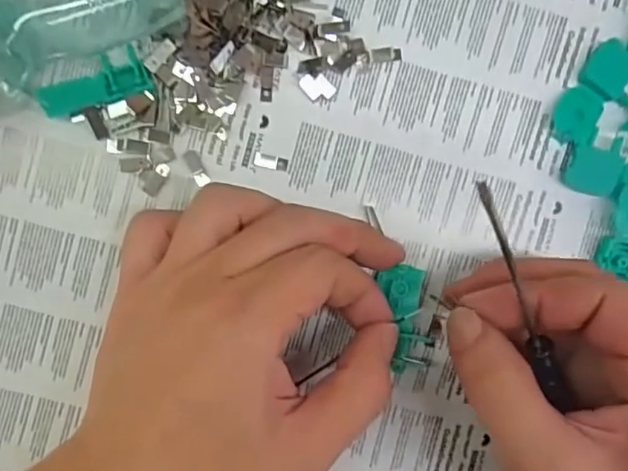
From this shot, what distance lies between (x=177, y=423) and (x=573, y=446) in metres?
0.124

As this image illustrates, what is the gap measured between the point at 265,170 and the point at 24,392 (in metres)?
0.136

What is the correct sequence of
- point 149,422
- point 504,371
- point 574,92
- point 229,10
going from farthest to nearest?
point 574,92, point 229,10, point 504,371, point 149,422

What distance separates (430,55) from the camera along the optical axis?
0.239 m

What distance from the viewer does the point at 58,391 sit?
8.91 inches

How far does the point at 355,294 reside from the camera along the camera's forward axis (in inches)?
8.27

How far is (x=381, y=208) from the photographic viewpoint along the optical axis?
0.782 feet

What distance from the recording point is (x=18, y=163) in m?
0.222

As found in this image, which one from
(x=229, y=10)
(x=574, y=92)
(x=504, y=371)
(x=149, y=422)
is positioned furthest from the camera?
(x=574, y=92)

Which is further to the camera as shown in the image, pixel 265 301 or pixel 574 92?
pixel 574 92

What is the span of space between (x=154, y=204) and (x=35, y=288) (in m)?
0.060

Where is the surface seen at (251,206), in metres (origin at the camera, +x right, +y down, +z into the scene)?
(-0.023, -0.011, 0.209)

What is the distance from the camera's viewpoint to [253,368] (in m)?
0.173

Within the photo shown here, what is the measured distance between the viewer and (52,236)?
0.734 feet

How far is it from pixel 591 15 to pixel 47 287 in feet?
0.824

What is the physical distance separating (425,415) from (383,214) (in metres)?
0.090

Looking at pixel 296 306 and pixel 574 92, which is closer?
pixel 296 306

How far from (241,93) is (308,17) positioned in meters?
0.040

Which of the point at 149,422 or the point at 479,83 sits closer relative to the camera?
the point at 149,422

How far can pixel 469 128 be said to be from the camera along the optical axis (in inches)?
9.49

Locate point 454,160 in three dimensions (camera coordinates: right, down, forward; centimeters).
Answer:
(5.9, -3.1, 24.1)

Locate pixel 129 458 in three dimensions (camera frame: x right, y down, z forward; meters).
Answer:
(-0.058, 0.071, 0.172)

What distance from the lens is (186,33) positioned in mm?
219
